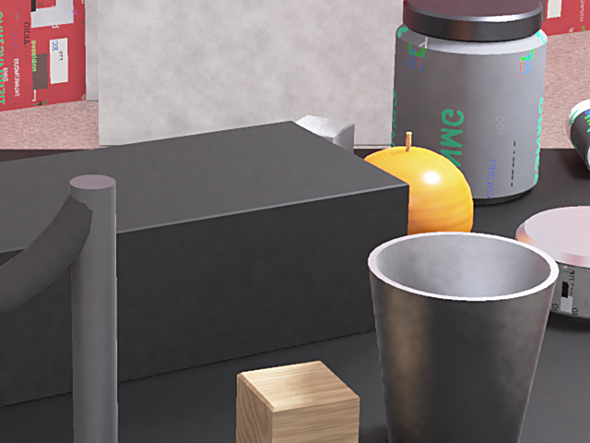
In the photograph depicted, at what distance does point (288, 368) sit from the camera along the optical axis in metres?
0.840

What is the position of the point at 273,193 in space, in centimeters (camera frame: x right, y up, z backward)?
(-1.0, 1.3, -94.4)

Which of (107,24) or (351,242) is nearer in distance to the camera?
(351,242)

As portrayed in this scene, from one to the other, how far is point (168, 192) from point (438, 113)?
0.247 metres

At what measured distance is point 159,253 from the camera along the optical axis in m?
0.904

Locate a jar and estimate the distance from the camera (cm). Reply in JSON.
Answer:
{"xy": [473, 89], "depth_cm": 112.9}

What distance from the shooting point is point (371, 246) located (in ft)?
3.158

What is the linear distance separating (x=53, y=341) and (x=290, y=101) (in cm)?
318.7

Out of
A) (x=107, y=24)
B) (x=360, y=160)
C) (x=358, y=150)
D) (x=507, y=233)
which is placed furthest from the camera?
(x=107, y=24)

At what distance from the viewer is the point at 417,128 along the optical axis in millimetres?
1151

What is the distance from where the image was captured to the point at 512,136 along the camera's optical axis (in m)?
1.145

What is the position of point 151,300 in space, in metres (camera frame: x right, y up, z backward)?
(-0.065, -0.036, -0.910)

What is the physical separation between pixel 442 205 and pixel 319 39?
9.927ft

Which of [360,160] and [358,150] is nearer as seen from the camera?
[360,160]

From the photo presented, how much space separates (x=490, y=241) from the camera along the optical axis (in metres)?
0.869

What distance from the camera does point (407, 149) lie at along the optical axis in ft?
3.398

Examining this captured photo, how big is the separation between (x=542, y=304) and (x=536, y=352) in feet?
0.083

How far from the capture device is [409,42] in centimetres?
114.2
